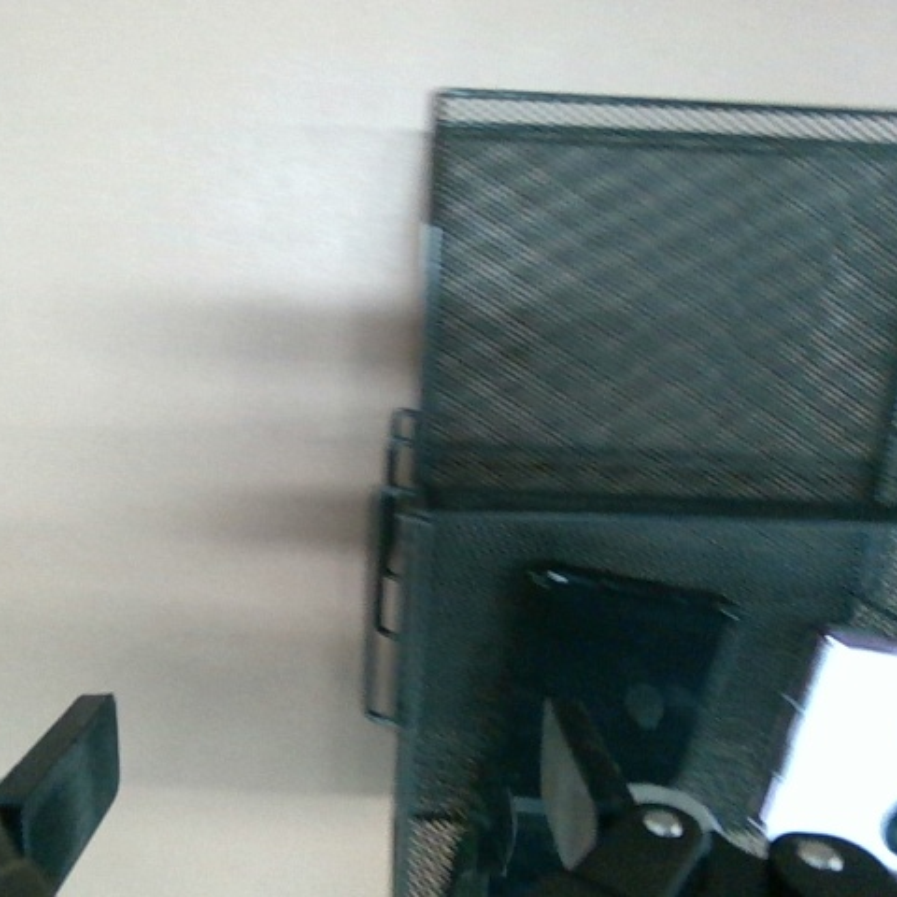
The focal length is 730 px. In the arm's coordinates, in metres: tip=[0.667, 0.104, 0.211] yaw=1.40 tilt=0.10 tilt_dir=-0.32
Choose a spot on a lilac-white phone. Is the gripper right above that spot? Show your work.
Lilac-white phone: pixel (884, 782)
Spot straight below the gripper: (365, 476)
Error right in the image ≈ 0.186 m
Error up in the image ≈ -0.077 m
Image right, in the arm's axes = (cos(yaw), sin(yaw)) = (cos(1.40), sin(1.40)) = (0.170, 0.985)
Image up, in the arm's axes = (-sin(yaw), cos(yaw)) = (-0.985, 0.170)
Move = error right × image right + error up × image up = 0.186 × (0.170, 0.985) + (-0.077) × (-0.985, 0.170) = (0.107, 0.170) m
Target = tip + move = (0.667, 0.104) + (0.107, 0.170) = (0.774, 0.274) m
Distance to move = √(0.107² + 0.170²) = 0.201 m
Lined up (within 0.02 m)? 0.201 ≥ 0.02, so no
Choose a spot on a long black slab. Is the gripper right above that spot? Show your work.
Long black slab: pixel (623, 662)
Spot straight below the gripper: (365, 476)
Error right in the image ≈ 0.093 m
Error up in the image ≈ -0.033 m
Image right, in the arm's axes = (cos(yaw), sin(yaw)) = (cos(1.40), sin(1.40)) = (0.170, 0.985)
Image up, in the arm's axes = (-sin(yaw), cos(yaw)) = (-0.985, 0.170)
Move = error right × image right + error up × image up = 0.093 × (0.170, 0.985) + (-0.033) × (-0.985, 0.170) = (0.048, 0.086) m
Target = tip + move = (0.667, 0.104) + (0.048, 0.086) = (0.715, 0.190) m
Distance to move = √(0.048² + 0.086²) = 0.098 m
Lined up (within 0.02 m)? 0.098 ≥ 0.02, so no
